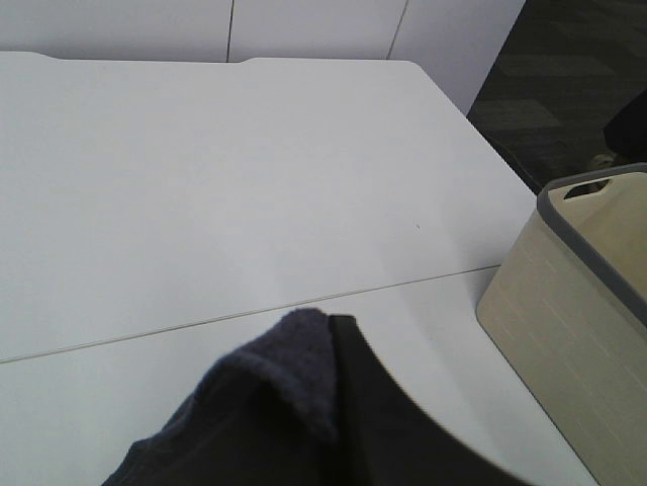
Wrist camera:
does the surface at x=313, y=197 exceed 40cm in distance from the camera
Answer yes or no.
yes
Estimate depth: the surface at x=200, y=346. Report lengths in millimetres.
560
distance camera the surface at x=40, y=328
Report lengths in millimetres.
535
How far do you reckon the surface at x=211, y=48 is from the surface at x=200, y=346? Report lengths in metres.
0.676
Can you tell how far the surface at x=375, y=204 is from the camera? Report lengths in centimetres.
79.7
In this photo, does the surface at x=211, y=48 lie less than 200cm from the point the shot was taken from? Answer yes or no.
yes
